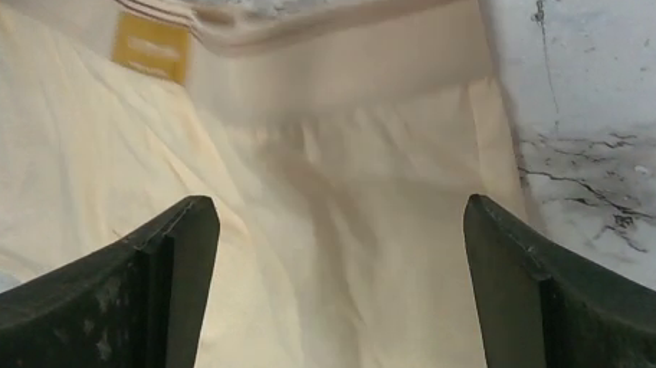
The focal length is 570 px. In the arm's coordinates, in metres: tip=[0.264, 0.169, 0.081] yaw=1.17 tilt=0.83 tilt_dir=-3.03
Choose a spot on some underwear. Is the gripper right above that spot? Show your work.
Underwear: pixel (340, 131)
Where the gripper would land: (432, 160)
Gap right in the picture ≈ -0.036 m
Gap up in the picture ≈ 0.009 m
Picture right, in the arm's axes = (cos(yaw), sin(yaw)) = (cos(1.17), sin(1.17)) = (0.390, 0.921)
Picture up, in the arm's axes = (-sin(yaw), cos(yaw)) = (-0.921, 0.390)
Move = gap right × picture right + gap up × picture up = -0.036 × (0.390, 0.921) + 0.009 × (-0.921, 0.390) = (-0.022, -0.030) m
New position = tip + move = (0.264, 0.169) + (-0.022, -0.030) = (0.242, 0.139) m
Distance to move = √((-0.022)² + (-0.030)²) = 0.037 m
Lined up (within 0.02 m)? 0.037 ≥ 0.02, so no
